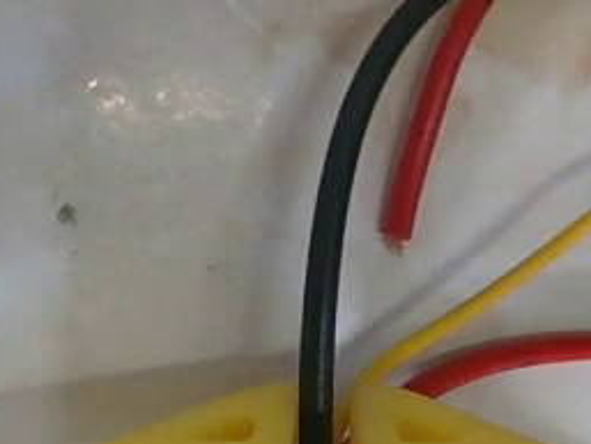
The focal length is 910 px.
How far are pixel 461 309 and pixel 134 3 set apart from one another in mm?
50

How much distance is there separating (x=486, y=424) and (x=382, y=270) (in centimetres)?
2.4

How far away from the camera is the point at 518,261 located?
109 millimetres

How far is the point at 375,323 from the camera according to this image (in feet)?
0.339

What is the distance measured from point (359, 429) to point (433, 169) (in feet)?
0.107

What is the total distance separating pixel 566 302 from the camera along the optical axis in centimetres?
11.3

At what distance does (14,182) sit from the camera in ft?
0.286

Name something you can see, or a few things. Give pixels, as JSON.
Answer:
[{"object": "red cable", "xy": [461, 33]}, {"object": "black cable", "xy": [329, 208]}]

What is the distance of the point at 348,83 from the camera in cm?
9.8

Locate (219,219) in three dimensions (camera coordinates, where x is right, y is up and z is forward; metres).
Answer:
(-0.008, 0.000, 0.095)

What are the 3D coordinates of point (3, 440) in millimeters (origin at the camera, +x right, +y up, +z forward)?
(-28, -21, 90)

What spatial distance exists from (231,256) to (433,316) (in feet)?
0.084

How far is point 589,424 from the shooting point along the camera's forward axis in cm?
11.6

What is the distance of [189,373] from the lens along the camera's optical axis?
0.316ft

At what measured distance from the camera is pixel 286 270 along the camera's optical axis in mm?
98
